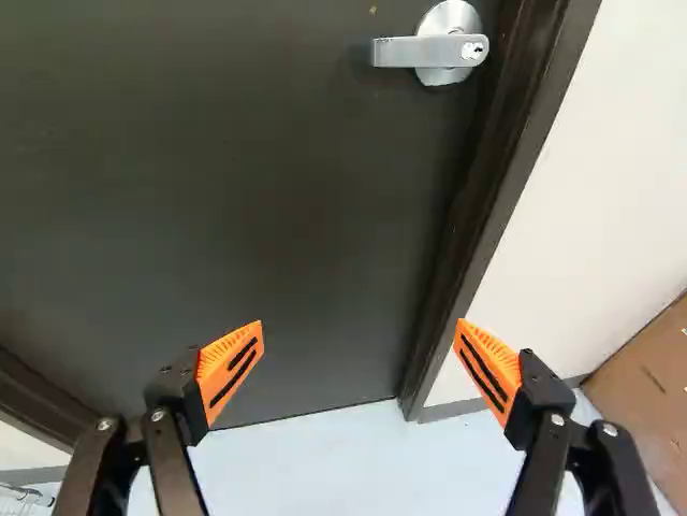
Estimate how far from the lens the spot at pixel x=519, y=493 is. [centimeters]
Somewhere near 7.9 centimeters.
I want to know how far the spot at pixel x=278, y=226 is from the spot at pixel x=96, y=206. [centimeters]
Approximately 22.9 centimeters.
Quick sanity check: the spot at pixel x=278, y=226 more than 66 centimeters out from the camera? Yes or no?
No.
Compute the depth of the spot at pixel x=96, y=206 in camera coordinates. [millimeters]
About 321 millimeters.
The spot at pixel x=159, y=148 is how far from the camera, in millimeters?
Roughly 298 millimeters.
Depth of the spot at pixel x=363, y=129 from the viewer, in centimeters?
33.8 centimeters, roughly.
